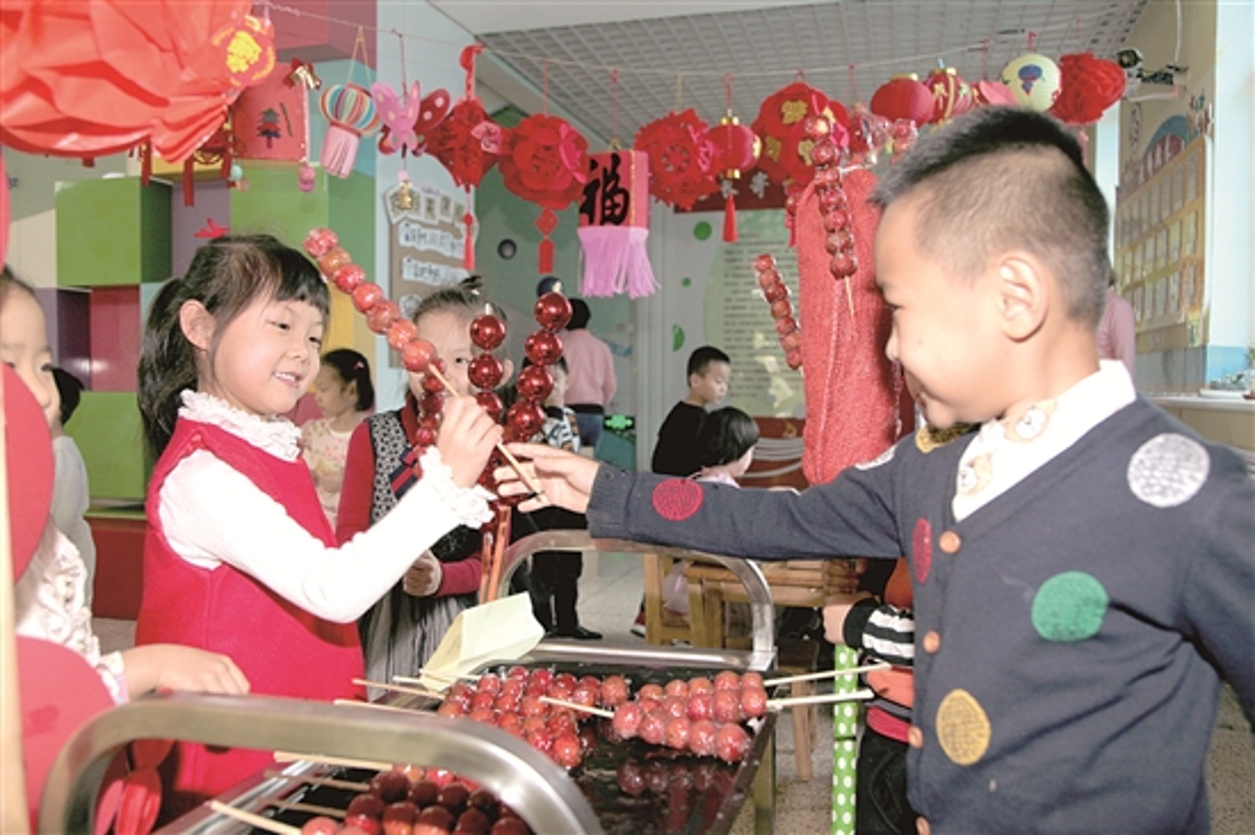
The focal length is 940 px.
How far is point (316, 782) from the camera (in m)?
1.101
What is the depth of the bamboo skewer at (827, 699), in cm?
130.0
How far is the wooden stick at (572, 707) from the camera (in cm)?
129.9
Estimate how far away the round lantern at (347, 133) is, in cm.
403.1
